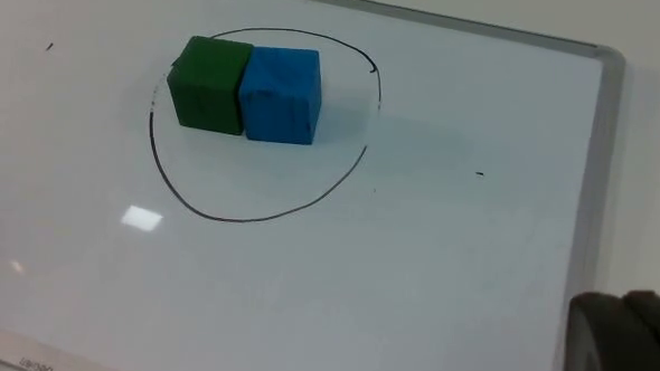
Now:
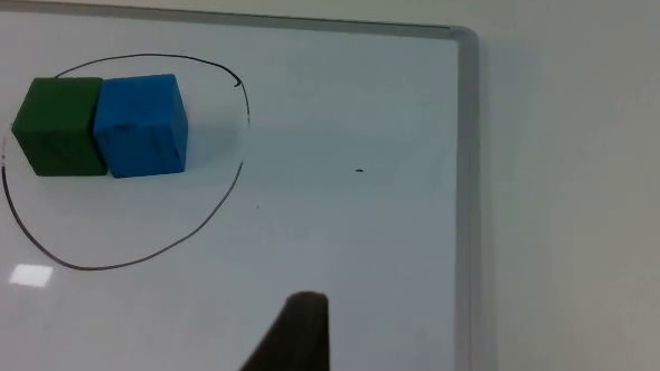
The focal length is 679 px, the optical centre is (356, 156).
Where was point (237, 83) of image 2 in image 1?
[373, 69]
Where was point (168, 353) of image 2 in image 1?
[271, 310]
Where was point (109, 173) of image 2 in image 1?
[243, 134]
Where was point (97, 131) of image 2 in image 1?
[242, 93]
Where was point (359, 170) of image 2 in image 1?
[479, 173]
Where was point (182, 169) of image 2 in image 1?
[310, 142]
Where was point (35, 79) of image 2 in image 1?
[193, 37]
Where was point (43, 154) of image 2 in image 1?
[189, 106]
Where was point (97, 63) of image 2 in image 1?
[249, 31]
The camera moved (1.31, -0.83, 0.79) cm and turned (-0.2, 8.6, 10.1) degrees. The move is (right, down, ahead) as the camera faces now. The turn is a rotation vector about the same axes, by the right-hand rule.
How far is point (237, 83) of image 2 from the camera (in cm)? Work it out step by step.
In image 1: (373, 69)
Lens distortion: small
With the camera's turn undone = (373, 69) rotated by (0.2, -8.6, -10.1) degrees = (255, 73)
Parallax in x = 255 − 237 = 18 px
Pixels from centre = 255 − 356 = -101 px
Depth = (focal length × move right − pixels from centre × move ahead) ÷ parallax = (679 × 1.31 − (-101) × 0.79) ÷ 18 = (889.49 − (-79.79)) ÷ 18 = 969.28 ÷ 18 = 53.8 cm
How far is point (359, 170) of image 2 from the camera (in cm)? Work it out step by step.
In image 1: (479, 173)
Lens distortion: small
With the camera's turn undone = (479, 173) rotated by (0.2, -8.6, -10.1) degrees = (377, 158)
Parallax in x = 377 − 359 = 18 px
Pixels from centre = 377 − 356 = 21 px
Depth = (focal length × move right − pixels from centre × move ahead) ÷ parallax = (679 × 1.31 − 21 × 0.79) ÷ 18 = (889.49 − 16.59) ÷ 18 = 872.9 ÷ 18 = 48.5 cm
